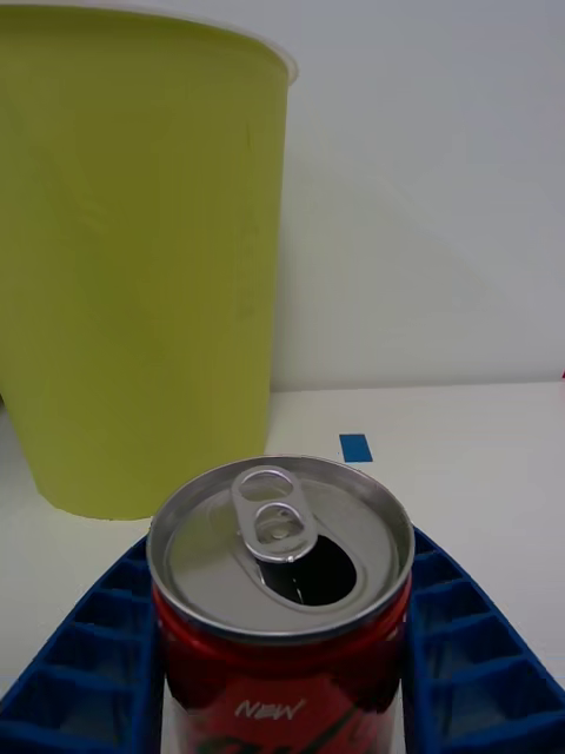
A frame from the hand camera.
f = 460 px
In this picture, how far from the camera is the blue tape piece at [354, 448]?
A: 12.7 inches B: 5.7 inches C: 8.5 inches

A

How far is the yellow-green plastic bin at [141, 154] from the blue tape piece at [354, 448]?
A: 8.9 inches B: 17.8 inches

A

